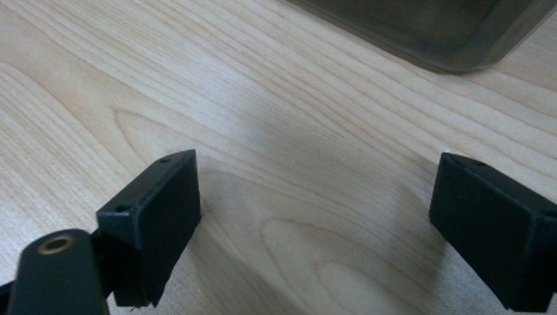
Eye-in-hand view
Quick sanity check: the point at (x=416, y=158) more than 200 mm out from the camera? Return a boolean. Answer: false
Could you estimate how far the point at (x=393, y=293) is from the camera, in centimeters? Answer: Roughly 8.9 cm.
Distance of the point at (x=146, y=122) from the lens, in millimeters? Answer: 120 mm.
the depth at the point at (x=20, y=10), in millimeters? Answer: Close to 153 mm.
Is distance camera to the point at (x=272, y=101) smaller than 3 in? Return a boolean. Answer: false
